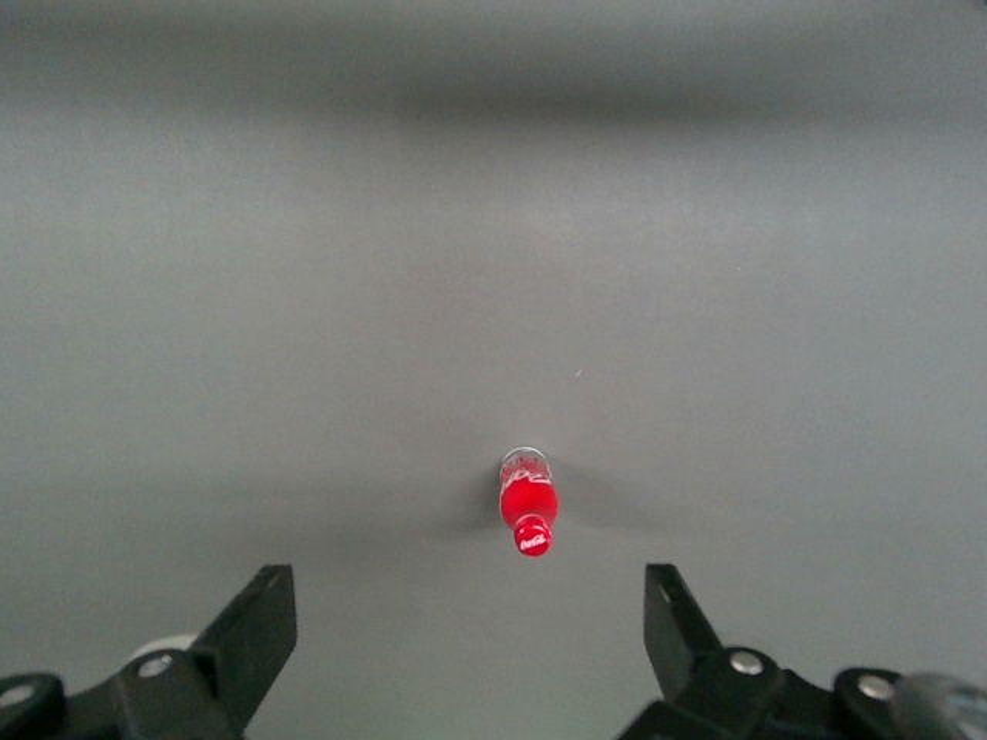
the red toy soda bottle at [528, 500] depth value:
53.6 centimeters
